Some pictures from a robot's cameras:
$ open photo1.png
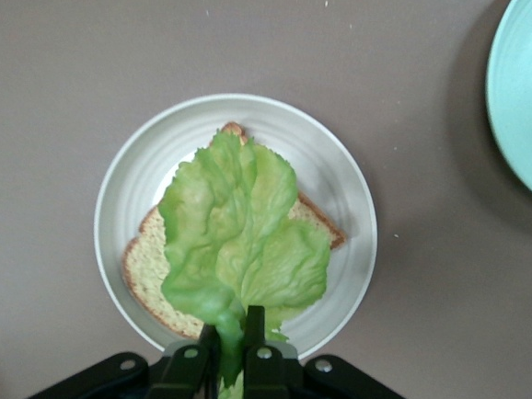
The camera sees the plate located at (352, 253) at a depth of 0.256 meters.
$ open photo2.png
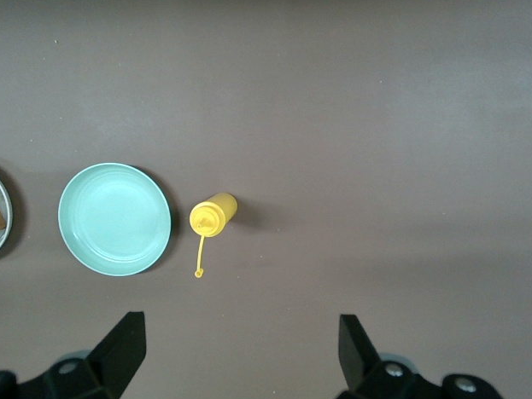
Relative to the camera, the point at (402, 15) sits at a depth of 0.519 meters.
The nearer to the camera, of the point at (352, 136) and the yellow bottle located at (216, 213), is the yellow bottle located at (216, 213).
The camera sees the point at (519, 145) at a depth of 0.535 meters.
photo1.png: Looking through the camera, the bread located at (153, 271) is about 0.251 meters away.
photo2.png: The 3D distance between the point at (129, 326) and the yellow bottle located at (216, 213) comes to 0.297 meters.
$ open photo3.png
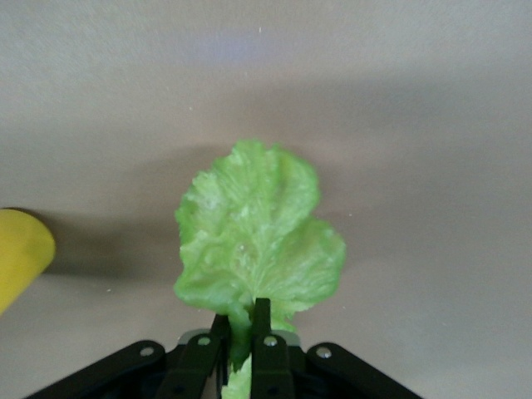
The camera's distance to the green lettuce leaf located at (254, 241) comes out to 0.149 meters.
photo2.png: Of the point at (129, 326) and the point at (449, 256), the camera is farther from the point at (449, 256).
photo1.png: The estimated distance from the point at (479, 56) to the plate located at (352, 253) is 0.166 meters.
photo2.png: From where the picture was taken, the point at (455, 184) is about 0.549 meters away.
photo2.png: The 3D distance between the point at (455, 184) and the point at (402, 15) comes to 0.288 meters.
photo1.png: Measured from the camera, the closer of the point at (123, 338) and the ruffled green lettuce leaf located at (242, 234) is the ruffled green lettuce leaf located at (242, 234).
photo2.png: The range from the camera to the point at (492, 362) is 0.586 meters.
